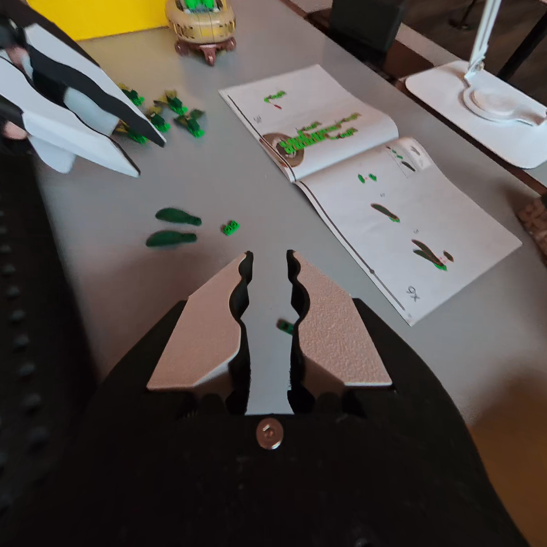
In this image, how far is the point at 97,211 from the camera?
0.23m

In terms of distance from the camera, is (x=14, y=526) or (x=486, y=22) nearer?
(x=14, y=526)

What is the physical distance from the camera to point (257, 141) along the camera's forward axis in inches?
11.52

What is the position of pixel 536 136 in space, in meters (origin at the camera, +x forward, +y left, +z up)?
(0.323, -0.370, 0.192)

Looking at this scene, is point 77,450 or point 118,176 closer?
point 77,450

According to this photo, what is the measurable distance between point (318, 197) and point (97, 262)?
0.23 meters

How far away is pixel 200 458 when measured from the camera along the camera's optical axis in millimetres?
46

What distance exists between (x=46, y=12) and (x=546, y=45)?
12.080 ft

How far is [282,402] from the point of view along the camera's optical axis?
0.17 meters

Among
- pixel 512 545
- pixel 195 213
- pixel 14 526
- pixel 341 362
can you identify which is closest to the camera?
pixel 512 545

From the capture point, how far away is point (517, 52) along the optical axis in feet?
3.98

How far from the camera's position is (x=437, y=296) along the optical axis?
0.718 feet

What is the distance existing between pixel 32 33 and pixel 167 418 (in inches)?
10.64

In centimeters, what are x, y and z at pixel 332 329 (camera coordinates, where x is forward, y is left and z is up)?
(8.1, -2.1, -2.0)

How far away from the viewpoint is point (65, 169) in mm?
188

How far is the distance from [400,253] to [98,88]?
0.986 ft

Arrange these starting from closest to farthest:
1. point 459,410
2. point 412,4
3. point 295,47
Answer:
point 459,410 → point 295,47 → point 412,4

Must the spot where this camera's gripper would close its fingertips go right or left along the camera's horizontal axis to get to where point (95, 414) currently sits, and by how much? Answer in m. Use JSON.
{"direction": "left", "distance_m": 0.043}

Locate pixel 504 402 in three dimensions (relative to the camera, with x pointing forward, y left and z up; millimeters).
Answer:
(183, -185, -103)

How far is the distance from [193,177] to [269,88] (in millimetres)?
204

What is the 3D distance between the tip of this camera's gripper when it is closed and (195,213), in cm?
13.0

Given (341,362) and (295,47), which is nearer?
(341,362)

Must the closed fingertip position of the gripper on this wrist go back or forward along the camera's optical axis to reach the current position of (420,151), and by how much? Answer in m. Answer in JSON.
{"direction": "forward", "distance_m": 0.137}

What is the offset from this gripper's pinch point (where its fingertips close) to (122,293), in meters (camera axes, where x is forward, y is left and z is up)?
(0.048, 0.131, -0.031)

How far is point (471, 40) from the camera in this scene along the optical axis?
2.03m

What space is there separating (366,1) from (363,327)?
0.56 metres

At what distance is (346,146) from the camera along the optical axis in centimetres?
28.8
